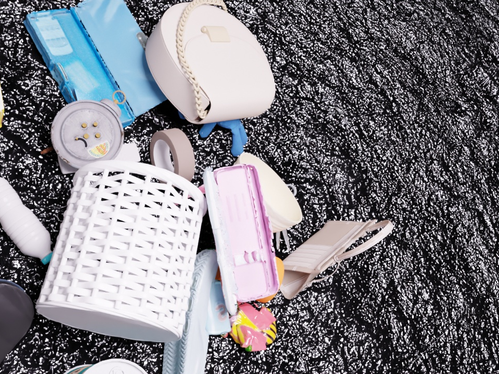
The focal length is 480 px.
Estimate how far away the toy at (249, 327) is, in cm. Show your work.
Endpoints: (248, 303), (248, 351)
True size ~ 7.6 cm
Apparent size = 351 - 303 = 48 px
Depth = focal length * true size / apparent size = 480 * 7.6 / 48 = 76.0 cm
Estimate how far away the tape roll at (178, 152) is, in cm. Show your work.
Endpoints: (177, 128), (177, 174)
True size ~ 7.5 cm
Apparent size = 174 - 128 = 46 px
Depth = focal length * true size / apparent size = 480 * 7.5 / 46 = 78.3 cm
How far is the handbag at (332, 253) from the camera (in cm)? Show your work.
Endpoints: (281, 292), (389, 220)
True size ~ 21.6 cm
Apparent size = sqrt((389 - 281)**2 + (292 - 220)**2) = 130 px
Depth = focal length * true size / apparent size = 480 * 21.6 / 130 = 79.8 cm
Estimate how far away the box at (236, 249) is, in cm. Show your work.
Endpoints: (230, 166), (254, 300)
True size ~ 19.2 cm
Apparent size = sqrt((254 - 230)**2 + (300 - 166)**2) = 136 px
Depth = focal length * true size / apparent size = 480 * 19.2 / 136 = 67.8 cm
